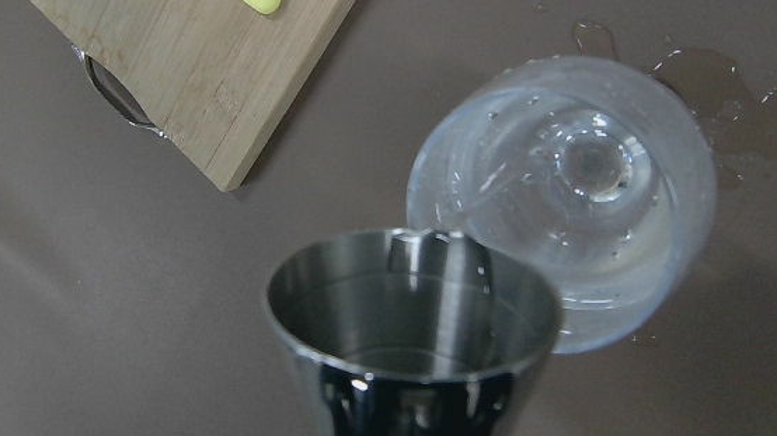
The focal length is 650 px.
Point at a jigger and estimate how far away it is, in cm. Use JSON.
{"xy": [411, 334], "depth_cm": 17.8}
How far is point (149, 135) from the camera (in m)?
0.47
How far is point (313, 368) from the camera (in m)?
0.14
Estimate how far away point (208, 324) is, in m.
0.46
